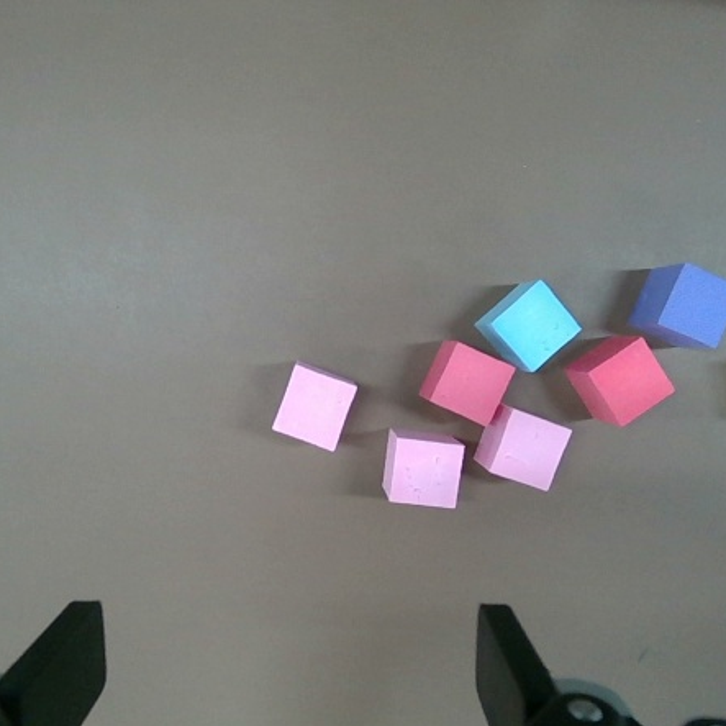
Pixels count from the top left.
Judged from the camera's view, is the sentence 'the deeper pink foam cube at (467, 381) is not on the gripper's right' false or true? false
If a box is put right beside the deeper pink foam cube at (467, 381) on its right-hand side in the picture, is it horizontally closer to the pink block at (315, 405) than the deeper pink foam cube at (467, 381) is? no
